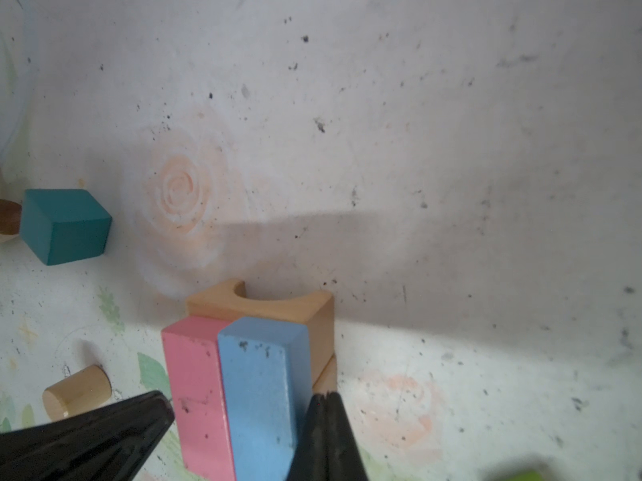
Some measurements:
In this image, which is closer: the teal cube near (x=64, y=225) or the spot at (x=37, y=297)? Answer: The teal cube near (x=64, y=225)
